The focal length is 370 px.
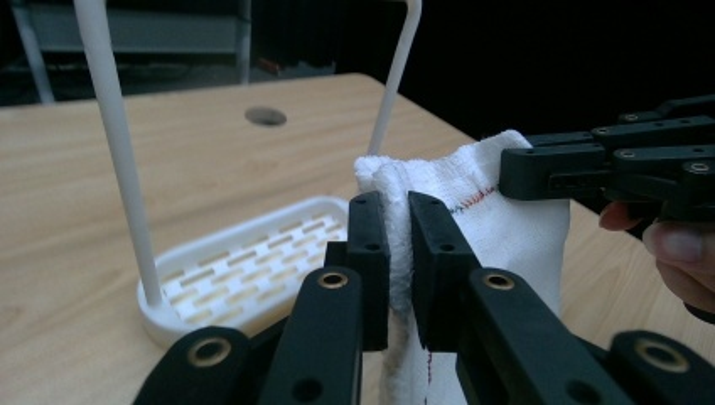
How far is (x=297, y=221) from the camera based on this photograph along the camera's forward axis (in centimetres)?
29.6

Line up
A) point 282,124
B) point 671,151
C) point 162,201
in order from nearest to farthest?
point 671,151 → point 162,201 → point 282,124

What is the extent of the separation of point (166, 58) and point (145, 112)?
1850mm

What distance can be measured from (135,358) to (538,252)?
0.216 metres

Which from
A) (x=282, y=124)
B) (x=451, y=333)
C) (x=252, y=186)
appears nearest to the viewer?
(x=451, y=333)

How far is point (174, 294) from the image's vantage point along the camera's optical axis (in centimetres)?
22.1

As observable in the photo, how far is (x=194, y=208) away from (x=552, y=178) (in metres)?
0.260

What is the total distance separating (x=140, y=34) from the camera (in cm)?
142.7

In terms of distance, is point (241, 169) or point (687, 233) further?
point (241, 169)

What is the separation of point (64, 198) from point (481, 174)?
0.982 feet

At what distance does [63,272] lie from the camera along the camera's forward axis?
0.229 meters

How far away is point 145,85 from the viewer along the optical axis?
174.1 cm

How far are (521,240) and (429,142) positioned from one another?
13.68 inches

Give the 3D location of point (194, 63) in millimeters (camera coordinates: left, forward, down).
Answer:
(900, 2009, -770)

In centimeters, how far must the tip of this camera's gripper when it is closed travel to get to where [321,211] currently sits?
19.5

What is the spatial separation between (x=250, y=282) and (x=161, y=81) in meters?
1.914

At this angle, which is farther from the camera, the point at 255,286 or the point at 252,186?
the point at 252,186

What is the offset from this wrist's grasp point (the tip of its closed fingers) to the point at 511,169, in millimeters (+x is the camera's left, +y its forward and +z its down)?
(-55, 40, -21)

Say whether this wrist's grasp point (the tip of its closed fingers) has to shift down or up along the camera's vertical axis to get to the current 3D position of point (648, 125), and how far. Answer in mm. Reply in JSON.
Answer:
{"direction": "up", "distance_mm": 41}

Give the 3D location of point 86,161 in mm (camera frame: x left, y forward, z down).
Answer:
(232, 311, -36)

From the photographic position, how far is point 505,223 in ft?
0.513

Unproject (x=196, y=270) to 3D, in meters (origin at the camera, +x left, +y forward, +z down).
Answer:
(0.105, 0.237, 0.044)

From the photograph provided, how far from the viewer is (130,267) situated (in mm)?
243

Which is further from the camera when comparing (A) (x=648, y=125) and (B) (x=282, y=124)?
(B) (x=282, y=124)

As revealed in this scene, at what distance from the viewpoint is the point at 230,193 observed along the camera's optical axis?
32.3 centimetres

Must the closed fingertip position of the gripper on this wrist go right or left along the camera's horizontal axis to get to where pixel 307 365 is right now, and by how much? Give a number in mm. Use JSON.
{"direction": "left", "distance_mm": 17}

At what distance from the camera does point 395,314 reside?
87 mm
